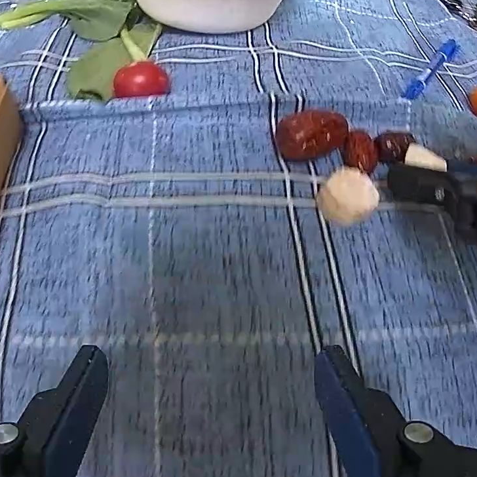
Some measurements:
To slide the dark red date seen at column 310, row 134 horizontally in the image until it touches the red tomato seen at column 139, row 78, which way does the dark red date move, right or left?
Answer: left
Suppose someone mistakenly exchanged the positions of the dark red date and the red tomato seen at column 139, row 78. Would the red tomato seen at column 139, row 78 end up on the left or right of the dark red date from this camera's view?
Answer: right
